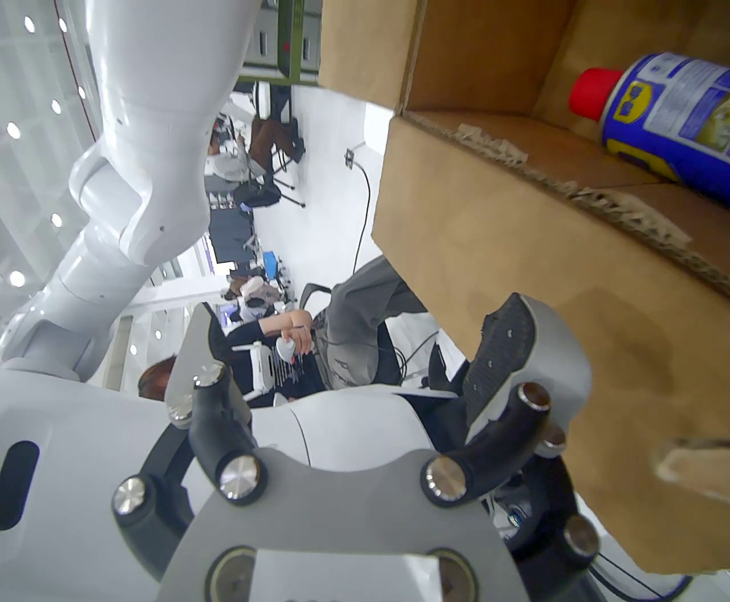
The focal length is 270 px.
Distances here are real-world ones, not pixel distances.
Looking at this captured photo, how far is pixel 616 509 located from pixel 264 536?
0.168 metres

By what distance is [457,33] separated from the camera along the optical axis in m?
0.195

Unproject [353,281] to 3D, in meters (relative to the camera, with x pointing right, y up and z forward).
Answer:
(-0.025, 0.022, 0.825)

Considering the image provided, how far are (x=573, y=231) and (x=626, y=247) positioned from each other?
0.021 meters

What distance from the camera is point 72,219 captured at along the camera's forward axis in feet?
13.703

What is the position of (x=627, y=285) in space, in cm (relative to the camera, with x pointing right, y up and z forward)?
(10.4, 0.1, 10.0)

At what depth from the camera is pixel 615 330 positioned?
0.107m

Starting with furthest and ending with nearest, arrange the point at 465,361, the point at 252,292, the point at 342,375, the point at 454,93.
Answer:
the point at 252,292, the point at 342,375, the point at 465,361, the point at 454,93

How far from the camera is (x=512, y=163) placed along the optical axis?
0.473 feet

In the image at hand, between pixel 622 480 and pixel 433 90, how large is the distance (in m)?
0.279

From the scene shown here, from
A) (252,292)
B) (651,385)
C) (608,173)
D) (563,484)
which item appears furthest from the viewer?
(252,292)

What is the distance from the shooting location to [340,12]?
0.722 ft

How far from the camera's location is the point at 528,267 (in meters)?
0.137

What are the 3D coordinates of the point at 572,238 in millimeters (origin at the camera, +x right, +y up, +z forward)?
(93, 22, 116)

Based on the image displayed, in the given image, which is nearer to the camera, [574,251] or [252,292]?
[574,251]

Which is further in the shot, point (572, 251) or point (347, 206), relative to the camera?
point (347, 206)

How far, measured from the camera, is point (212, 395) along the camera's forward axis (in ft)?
0.258

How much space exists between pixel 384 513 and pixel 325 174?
8.577 ft

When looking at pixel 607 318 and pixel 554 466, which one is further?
pixel 607 318

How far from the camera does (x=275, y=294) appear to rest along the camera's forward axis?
4058 millimetres

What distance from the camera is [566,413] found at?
0.073 meters

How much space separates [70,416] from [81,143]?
23.068ft

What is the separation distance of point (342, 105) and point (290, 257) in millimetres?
2403
